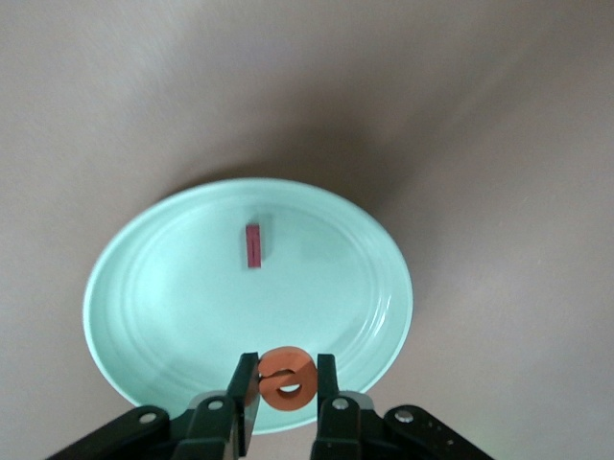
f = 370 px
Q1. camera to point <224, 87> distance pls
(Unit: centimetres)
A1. Around 18.7 cm

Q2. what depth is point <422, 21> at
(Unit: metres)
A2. Around 0.188 m

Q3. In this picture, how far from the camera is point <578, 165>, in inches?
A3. Around 9.4 in

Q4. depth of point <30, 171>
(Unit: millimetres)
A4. Around 191 mm

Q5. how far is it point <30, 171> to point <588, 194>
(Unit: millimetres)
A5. Around 341 mm

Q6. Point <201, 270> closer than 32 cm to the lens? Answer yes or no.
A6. Yes

